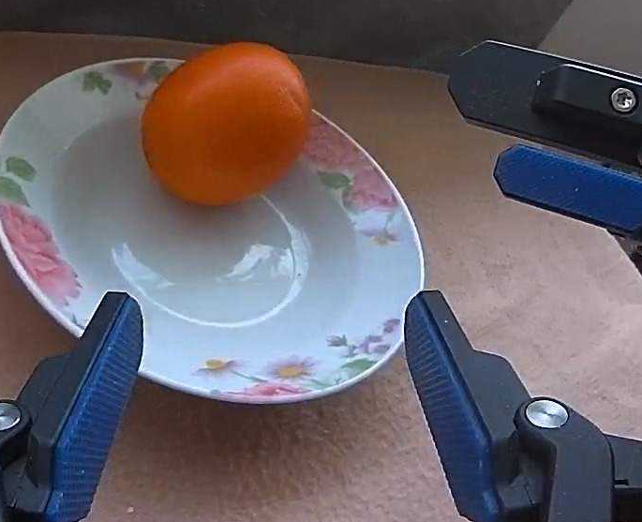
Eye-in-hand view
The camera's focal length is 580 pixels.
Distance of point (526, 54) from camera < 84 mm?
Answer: No
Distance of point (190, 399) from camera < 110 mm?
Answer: No
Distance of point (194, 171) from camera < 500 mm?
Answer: Yes
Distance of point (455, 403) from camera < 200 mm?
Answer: Yes
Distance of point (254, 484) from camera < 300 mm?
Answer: Yes
